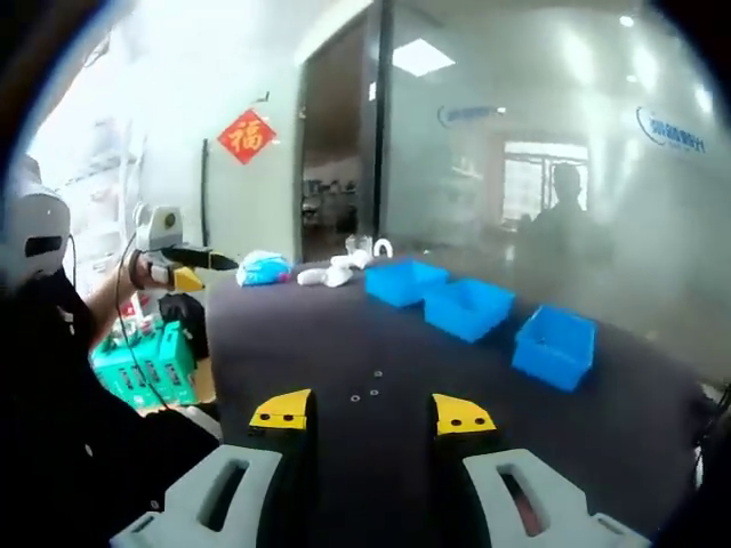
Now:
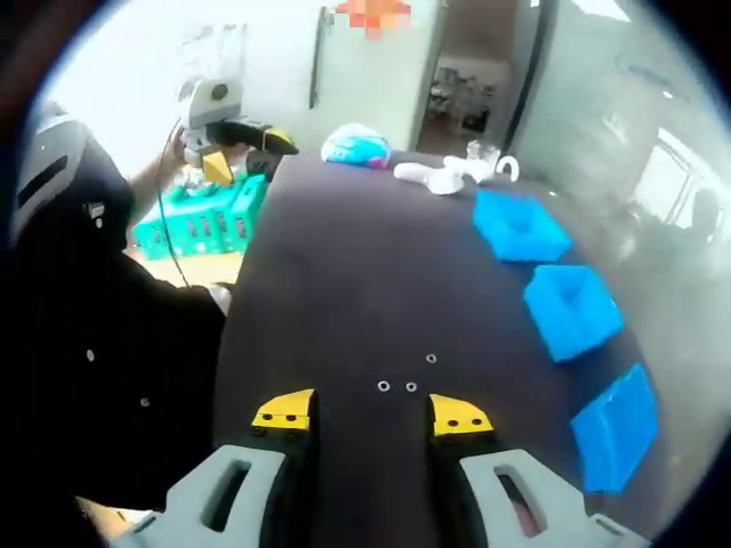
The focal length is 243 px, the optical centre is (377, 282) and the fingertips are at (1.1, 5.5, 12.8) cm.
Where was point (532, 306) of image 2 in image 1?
[435, 322]
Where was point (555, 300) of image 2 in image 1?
[454, 307]
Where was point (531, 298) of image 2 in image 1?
[432, 317]
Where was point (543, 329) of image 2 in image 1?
[450, 330]
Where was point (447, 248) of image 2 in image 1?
[357, 314]
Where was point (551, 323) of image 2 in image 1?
[456, 323]
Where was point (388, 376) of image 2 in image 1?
[357, 390]
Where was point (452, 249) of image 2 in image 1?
[361, 313]
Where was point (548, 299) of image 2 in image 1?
[448, 309]
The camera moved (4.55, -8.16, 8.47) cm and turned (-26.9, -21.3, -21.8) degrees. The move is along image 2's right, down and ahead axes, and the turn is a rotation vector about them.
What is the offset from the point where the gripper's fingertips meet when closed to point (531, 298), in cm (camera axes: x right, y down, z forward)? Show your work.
In image 1: (432, 317)
Lens distortion: large, but it has little effect on this depth
With the camera's turn undone = (432, 317) rotated by (26.9, 21.3, 21.8) degrees = (546, 240)
Parallax in y = 240 - 298 = -58 px
Pixels from centre = 240 - 282 = -42 px
Depth = (focal length * move down - pixels from centre * move ahead) / parallax = (243 * (-8.16) - (-42) * 8.47) / (-58) = (-1982.88 - (-355.74)) / (-58) = -1627.14 / (-58) = 28.1 cm
Right of the camera ≈ 20.8 cm
Down from the camera ≈ 2.2 cm
Offset = (right, down, depth) - fingertips = (20.8, 2.2, 28.1) - (1.1, 5.5, 12.8) = (19.7, -3.3, 15.3) cm
Would closing now pinch that exact spot? no
